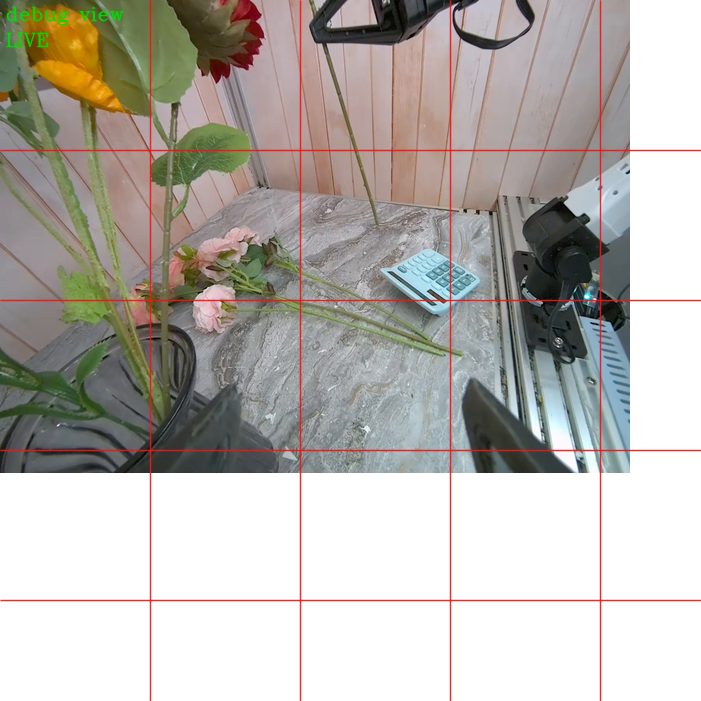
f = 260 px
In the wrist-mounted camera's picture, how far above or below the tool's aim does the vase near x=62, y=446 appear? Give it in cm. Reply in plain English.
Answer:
The TCP, moving up or down in the tool frame to center on the vase near x=62, y=446, needs to go 7.6 cm down.
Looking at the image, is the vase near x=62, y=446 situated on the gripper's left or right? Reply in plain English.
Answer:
To center on the vase near x=62, y=446, the arm must translate left.
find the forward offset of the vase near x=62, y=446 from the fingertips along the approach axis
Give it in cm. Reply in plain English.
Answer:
Ignoring sideways offset, the vase near x=62, y=446 is ahead of the fingertips along the tool axis by 2.2 cm.
